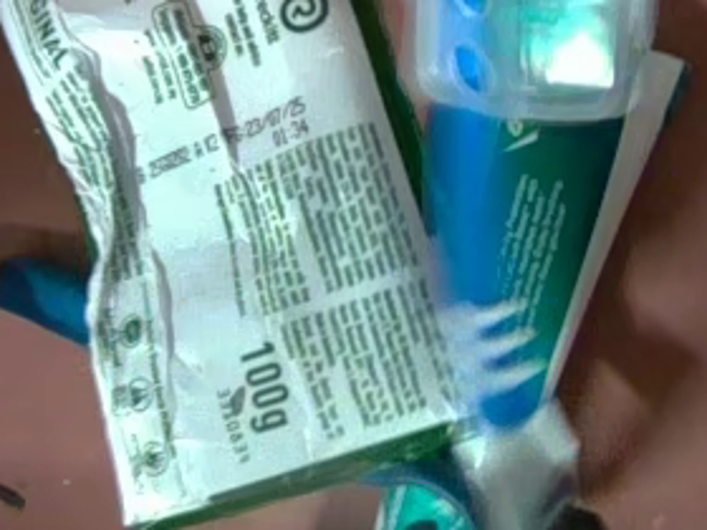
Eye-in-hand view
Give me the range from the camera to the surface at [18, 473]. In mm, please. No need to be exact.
184
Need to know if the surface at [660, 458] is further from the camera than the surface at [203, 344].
yes
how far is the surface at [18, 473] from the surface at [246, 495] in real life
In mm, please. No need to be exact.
94
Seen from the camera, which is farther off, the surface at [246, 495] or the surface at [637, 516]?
surface at [637, 516]
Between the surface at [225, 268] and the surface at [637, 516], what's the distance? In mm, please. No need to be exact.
91
